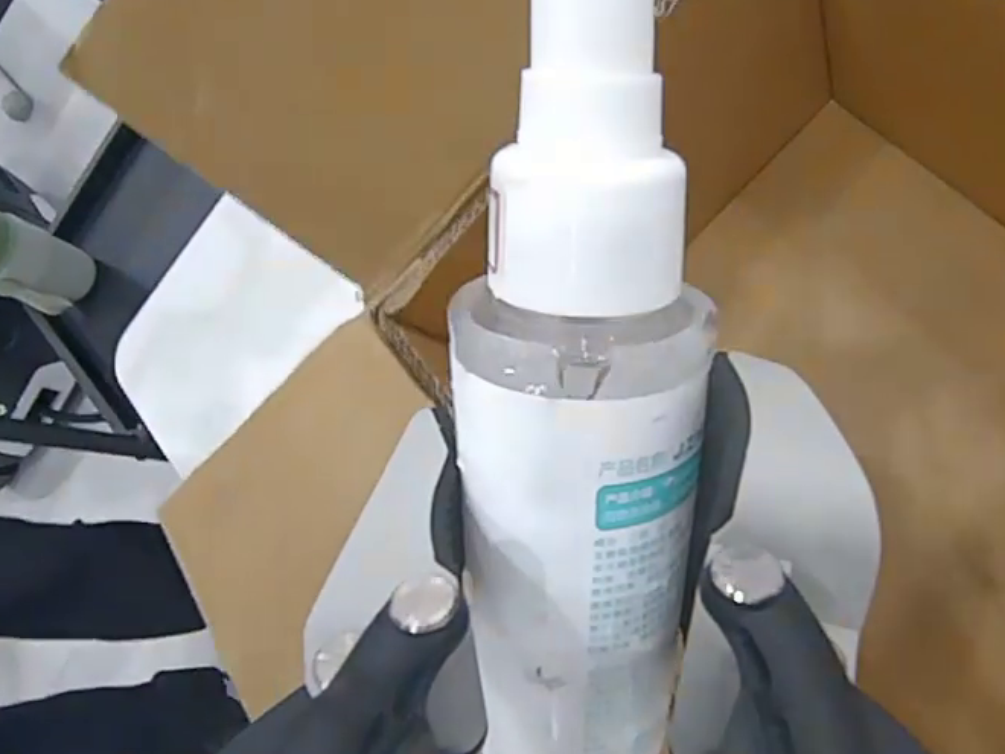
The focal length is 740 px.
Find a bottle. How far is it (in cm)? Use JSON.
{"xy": [585, 346], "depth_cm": 9.5}
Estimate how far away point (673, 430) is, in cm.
10.1
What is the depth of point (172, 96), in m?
0.209
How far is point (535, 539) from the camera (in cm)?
10.5
